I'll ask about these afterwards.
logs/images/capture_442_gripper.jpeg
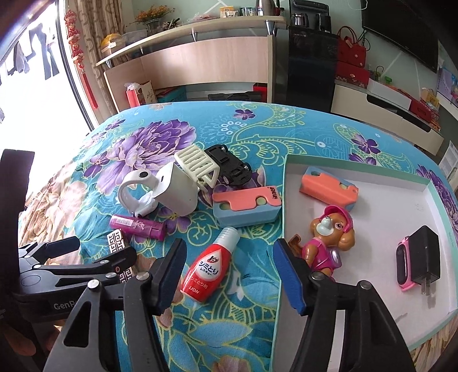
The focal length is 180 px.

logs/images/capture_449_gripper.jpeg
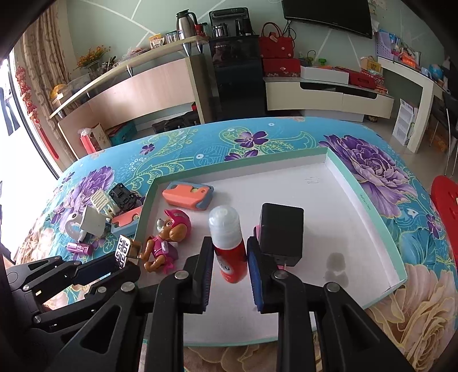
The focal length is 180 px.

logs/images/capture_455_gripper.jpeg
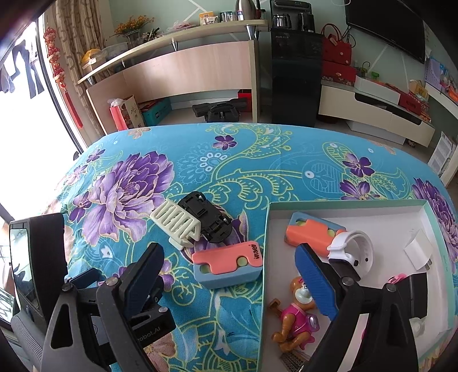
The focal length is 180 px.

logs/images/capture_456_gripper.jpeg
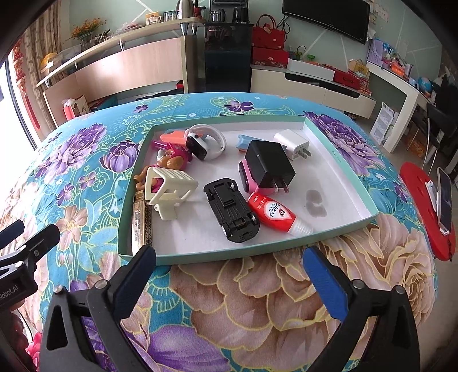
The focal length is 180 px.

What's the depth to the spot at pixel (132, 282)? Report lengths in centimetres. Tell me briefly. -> Maybe 7.2 centimetres.
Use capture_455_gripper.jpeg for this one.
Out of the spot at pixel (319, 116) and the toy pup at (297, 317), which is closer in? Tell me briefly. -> Going with the toy pup at (297, 317).
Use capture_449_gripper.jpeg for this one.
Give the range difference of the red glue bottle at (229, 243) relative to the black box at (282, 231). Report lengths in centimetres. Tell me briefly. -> -5.0 centimetres, approximately.
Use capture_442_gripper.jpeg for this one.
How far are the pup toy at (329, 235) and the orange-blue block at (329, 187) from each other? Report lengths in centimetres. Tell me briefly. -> Just about 6.5 centimetres.
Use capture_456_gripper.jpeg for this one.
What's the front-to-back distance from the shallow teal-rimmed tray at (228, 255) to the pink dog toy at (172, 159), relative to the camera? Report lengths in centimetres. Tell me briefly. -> By about 5.4 centimetres.
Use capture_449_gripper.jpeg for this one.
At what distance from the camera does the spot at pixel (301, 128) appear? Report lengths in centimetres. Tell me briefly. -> Roughly 33.8 centimetres.
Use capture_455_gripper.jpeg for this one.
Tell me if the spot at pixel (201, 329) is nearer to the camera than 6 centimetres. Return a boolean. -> false
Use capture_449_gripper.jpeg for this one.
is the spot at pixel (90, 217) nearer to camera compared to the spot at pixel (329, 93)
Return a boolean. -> true
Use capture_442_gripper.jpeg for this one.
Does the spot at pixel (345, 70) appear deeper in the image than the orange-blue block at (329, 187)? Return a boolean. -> true
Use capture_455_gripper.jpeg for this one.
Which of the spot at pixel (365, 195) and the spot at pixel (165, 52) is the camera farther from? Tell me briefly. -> It would be the spot at pixel (165, 52).
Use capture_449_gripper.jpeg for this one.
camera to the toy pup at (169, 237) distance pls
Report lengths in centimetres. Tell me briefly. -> Depth: 18.8 centimetres.
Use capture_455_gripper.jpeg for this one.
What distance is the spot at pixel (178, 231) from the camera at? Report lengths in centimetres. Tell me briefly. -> That's 16.4 centimetres.
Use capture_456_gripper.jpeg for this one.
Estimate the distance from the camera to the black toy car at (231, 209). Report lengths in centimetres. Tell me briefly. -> 16.9 centimetres from the camera.
